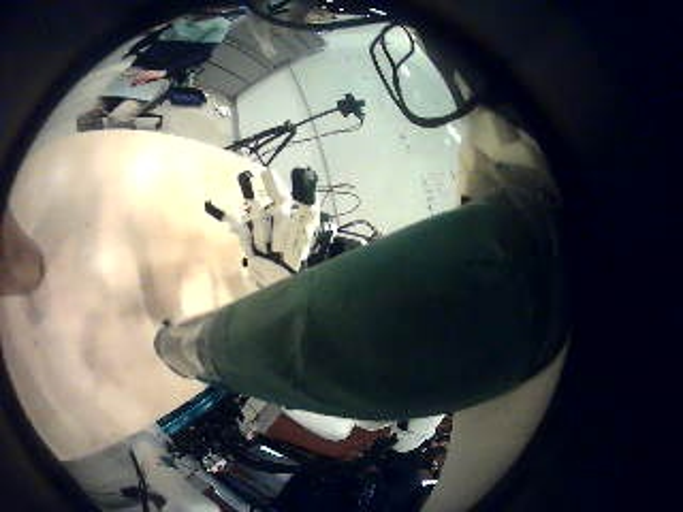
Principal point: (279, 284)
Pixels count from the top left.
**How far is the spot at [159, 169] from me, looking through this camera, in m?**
0.289

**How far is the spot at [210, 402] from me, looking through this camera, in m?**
0.431

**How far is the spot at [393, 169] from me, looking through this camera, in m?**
0.699

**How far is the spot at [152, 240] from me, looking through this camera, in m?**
0.302

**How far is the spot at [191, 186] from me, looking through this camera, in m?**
0.375

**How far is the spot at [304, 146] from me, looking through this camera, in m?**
0.940

